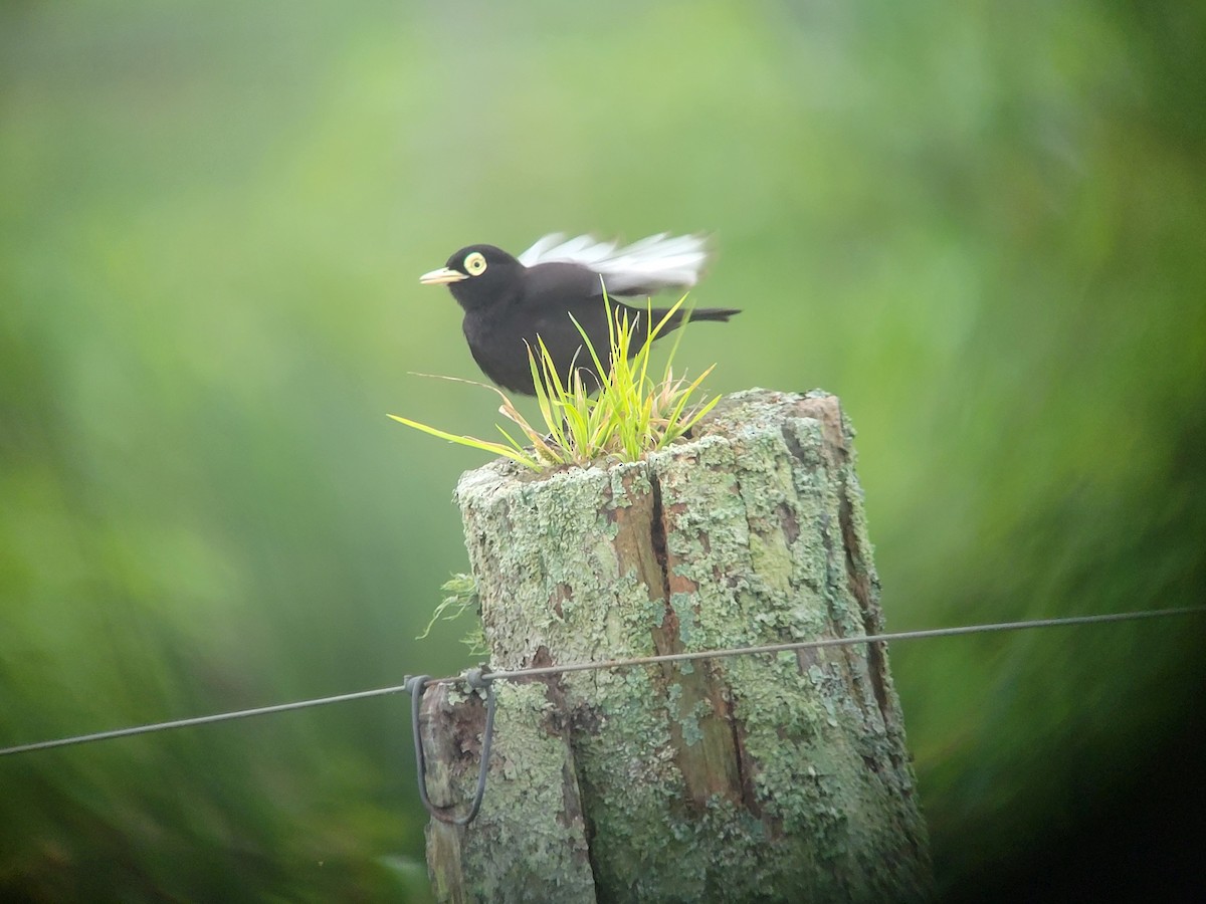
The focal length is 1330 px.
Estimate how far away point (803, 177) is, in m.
0.654
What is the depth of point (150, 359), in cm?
64.1
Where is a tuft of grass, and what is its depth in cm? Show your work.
Location: (595, 414)
Edges: (406, 426), (716, 366)
Span in pixels = √((716 − 406)² + (426 − 366)²) = 316 px
Actual span ≈ 12.8 cm
Distance = focal length × actual span ÷ span in pixels = 1330 × 12.8 ÷ 316 = 53.9 cm
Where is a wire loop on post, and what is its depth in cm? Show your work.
Location: (422, 760)
Edges: (453, 825), (465, 673)
Span in pixels = √((465 − 453)² + (825 − 673)²) = 152 px
Actual span ≈ 5.6 cm
Distance = focal length × actual span ÷ span in pixels = 1330 × 5.6 ÷ 152 = 49.0 cm
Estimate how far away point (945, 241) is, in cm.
63.8
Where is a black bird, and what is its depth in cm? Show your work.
Location: (566, 293)
Edges: (464, 317), (698, 276)
Span in pixels = √((698 − 464)² + (317 − 276)²) = 238 px
Actual span ≈ 11.3 cm
Distance = focal length × actual span ÷ span in pixels = 1330 × 11.3 ÷ 238 = 63.1 cm
